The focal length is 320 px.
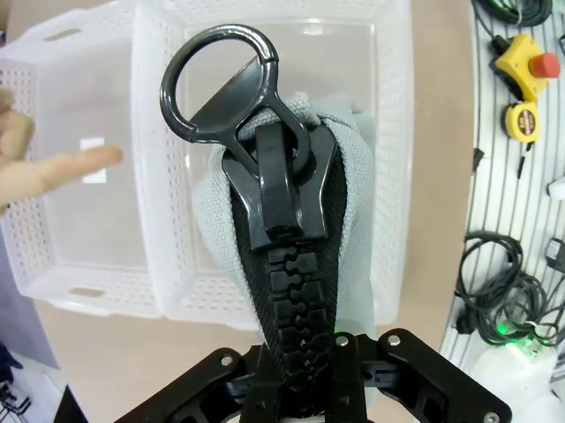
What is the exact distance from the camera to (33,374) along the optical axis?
171.2 centimetres

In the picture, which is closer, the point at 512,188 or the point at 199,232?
the point at 199,232

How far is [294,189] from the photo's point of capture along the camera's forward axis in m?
0.087

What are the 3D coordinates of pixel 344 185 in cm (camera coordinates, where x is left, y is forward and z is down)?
(-1.8, 9.4, -0.9)

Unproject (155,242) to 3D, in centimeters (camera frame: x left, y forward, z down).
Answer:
(11.3, 26.6, 2.3)

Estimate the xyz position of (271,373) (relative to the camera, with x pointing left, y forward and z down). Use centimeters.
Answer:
(0.4, 9.0, 4.8)

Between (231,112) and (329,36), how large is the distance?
0.786 ft

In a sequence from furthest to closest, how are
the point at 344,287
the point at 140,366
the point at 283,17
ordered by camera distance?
the point at 140,366
the point at 283,17
the point at 344,287

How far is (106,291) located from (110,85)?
22.3cm

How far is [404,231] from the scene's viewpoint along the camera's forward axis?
0.247 metres

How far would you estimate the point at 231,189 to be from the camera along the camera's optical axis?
93 millimetres

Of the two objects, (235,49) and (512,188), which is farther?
(512,188)

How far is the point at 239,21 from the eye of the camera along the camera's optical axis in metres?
0.270

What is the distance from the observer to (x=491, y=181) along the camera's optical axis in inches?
17.06

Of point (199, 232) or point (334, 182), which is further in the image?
point (199, 232)

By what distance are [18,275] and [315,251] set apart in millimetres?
388

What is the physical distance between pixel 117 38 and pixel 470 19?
37.6cm

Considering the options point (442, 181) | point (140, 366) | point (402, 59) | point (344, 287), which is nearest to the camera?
point (344, 287)

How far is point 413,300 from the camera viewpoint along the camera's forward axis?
34.4 cm

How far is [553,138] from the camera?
40.1 centimetres

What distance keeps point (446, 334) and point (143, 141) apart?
0.567 meters

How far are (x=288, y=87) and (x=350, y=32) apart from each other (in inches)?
3.29

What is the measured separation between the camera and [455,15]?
256mm
